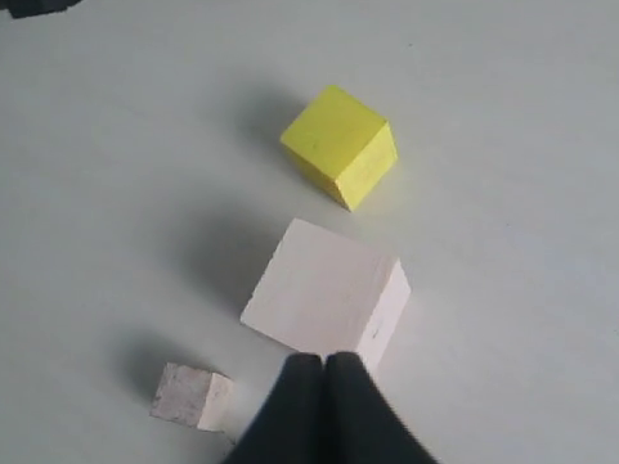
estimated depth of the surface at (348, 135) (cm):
47.1
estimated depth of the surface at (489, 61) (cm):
53.0
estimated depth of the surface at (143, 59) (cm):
63.7
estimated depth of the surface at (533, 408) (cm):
42.8
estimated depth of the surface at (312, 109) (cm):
48.8
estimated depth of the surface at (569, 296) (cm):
44.7
